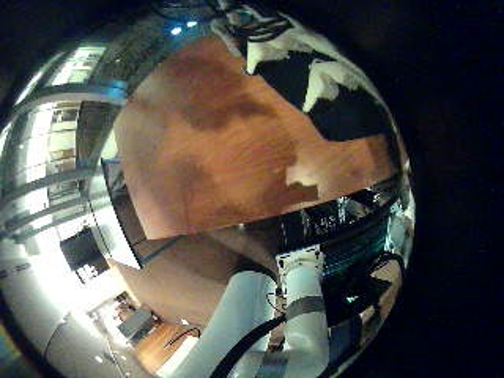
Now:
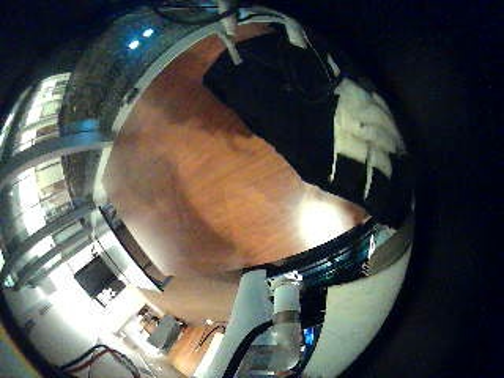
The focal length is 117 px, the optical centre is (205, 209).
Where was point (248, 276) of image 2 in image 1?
[239, 275]
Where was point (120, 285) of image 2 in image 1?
[104, 265]
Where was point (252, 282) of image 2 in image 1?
[245, 283]
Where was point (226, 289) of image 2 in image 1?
[210, 288]
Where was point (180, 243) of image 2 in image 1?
[180, 178]
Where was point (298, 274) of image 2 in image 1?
[320, 252]
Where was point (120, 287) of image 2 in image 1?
[103, 267]
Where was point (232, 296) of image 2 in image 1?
[216, 298]
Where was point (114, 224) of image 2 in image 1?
[114, 192]
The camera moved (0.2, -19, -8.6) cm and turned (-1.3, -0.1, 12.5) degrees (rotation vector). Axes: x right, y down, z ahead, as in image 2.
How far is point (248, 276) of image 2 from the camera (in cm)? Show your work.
In image 1: (239, 275)
Lens distortion: too large to triangulate
Depth by eye ≈ 113.0 cm
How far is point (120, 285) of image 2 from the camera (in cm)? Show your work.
In image 1: (104, 265)
Lens distortion: too large to triangulate
Depth by eye ≈ 433.3 cm
